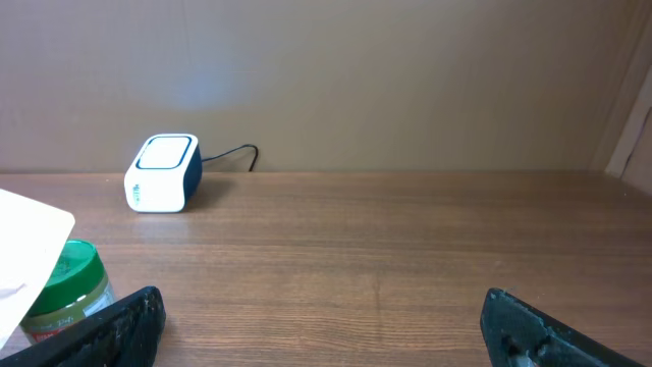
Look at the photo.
I need to center on the green-lidded jar. Shift left or right?

left

Measured only along the gripper's pointing direction, how far away from the fingertips is the green-lidded jar in inches? Round it. Leave out the unit.

5

